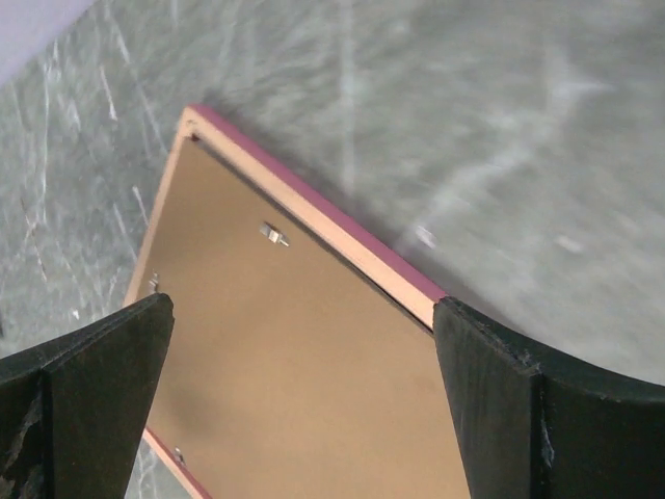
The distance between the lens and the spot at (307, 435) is 35.5 centimetres.
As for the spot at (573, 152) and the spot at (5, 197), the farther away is the spot at (5, 197).
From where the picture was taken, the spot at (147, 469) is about 51.5 centimetres away.
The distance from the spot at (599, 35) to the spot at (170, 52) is 29.3 centimetres.
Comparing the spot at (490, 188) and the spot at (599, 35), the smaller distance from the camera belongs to the spot at (599, 35).
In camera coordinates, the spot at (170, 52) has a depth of 35.0 centimetres.
